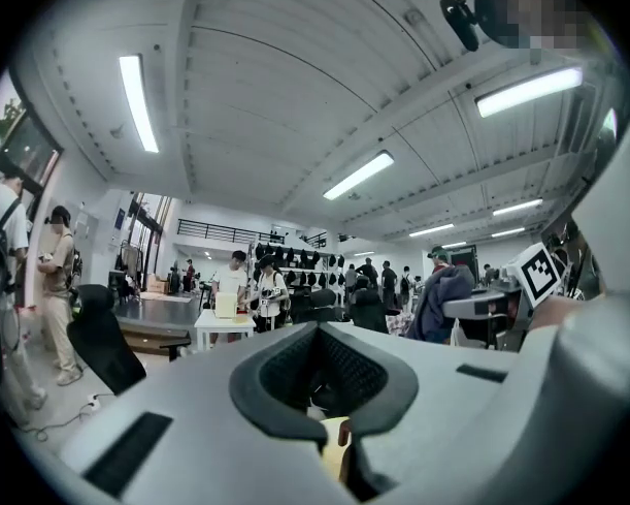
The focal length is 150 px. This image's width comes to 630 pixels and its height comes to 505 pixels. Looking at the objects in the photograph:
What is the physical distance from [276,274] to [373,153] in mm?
2061

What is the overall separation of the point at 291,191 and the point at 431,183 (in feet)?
8.82

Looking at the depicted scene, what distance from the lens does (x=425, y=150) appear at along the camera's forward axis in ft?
5.36

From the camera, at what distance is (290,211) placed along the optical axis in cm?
376.6

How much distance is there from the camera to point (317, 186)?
9.041ft

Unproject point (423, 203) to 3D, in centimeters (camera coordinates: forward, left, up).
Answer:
(312.0, -252.9, 112.3)

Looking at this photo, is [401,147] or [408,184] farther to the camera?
[408,184]

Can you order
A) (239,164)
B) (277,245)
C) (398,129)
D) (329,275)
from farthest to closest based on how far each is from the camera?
(329,275) → (277,245) → (239,164) → (398,129)

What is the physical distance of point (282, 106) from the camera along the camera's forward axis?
1.23m

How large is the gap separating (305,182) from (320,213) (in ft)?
4.80

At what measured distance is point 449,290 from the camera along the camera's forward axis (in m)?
0.19

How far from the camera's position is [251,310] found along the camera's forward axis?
7.632 feet

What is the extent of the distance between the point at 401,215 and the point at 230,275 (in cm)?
420.0

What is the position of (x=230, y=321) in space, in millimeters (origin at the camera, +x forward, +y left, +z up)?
(1479, 899, -741)

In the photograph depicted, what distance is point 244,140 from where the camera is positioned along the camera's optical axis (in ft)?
5.41

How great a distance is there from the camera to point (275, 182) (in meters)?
2.63

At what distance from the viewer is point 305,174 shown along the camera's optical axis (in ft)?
7.86

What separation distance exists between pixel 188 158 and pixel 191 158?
0.234 ft

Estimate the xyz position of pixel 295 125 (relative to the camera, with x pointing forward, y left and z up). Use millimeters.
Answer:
(1473, 226, 1445)

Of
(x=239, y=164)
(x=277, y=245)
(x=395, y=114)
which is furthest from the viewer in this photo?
(x=277, y=245)

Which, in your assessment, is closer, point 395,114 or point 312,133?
point 395,114

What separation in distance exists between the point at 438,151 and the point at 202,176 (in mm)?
3795

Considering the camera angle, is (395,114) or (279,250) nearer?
(395,114)
